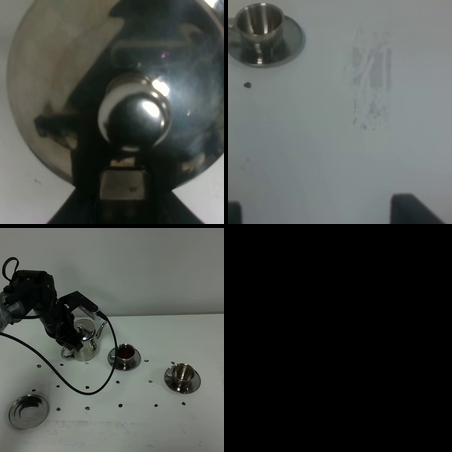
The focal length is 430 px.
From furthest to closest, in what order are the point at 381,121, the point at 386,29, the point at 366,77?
the point at 386,29 > the point at 366,77 > the point at 381,121

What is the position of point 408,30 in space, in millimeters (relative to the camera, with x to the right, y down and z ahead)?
(85, -102, 552)

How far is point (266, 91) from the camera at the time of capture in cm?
48.0

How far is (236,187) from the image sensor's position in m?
0.40

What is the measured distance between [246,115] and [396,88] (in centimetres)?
16.7

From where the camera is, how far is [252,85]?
0.48 metres

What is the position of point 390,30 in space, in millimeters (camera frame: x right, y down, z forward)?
(62, -102, 552)

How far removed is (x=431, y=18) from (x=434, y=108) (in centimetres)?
15.1

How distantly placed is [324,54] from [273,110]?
0.10 m

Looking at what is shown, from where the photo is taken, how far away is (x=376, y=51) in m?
0.53

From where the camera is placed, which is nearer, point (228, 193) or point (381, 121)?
point (228, 193)

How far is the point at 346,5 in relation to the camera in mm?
583

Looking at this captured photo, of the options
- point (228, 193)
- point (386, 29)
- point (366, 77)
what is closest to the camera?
point (228, 193)

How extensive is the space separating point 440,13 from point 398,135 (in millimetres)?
209

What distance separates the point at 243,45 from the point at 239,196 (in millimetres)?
193

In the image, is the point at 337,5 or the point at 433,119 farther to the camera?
the point at 337,5

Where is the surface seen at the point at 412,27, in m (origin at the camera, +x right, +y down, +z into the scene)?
(0.090, -0.106, 0.556)

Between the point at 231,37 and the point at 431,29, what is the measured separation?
247 mm

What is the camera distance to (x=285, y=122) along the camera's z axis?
1.480 feet

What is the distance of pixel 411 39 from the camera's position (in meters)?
0.54

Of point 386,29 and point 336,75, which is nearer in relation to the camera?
point 336,75

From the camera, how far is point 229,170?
41.1cm

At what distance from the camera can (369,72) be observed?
0.50m
